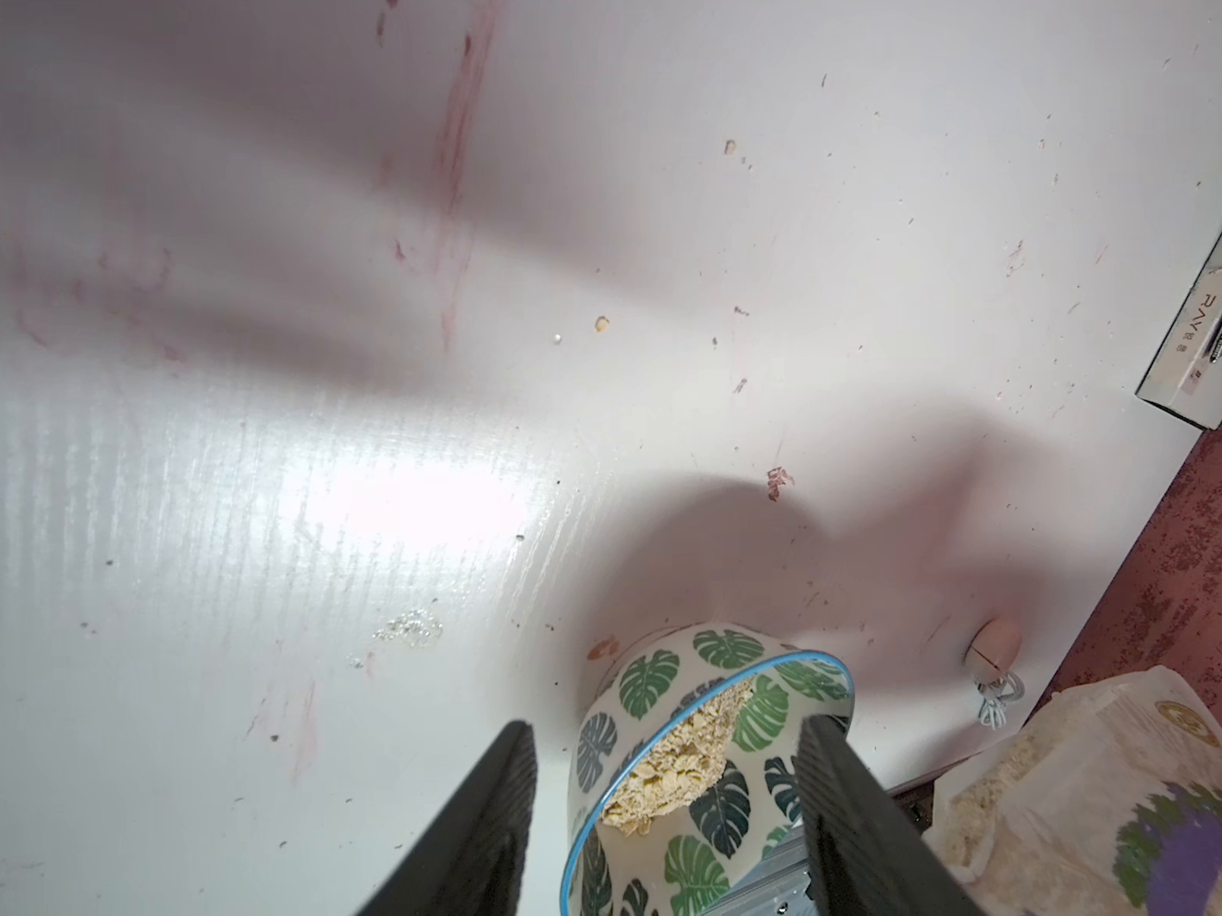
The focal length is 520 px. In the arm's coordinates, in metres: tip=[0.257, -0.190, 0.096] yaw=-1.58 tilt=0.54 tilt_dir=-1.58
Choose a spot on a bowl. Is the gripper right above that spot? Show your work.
Bowl: at (669, 872)
Going straight down, the gripper lands at: (523, 510)
Error right in the picture ≈ 0.027 m
Error up in the picture ≈ -0.147 m
Picture right, in the arm's axes = (cos(yaw), sin(yaw)) = (cos(-1.58), sin(-1.58)) = (-0.009, -1.000)
Picture up, in the arm's axes = (-sin(yaw), cos(yaw)) = (1.000, -0.009)
Move = error right · picture right + error up · picture up = 0.027 · (-0.009, -1.000) + (-0.147) · (1.000, -0.009) = (-0.147, -0.026) m
Target = tip + move = (0.257, -0.190) + (-0.147, -0.026) = (0.110, -0.216) m
Length of the move = √((-0.147)² + (-0.026)²) = 0.149 m
Lined up (within 0.02 m)? 0.149 ≥ 0.02, so no
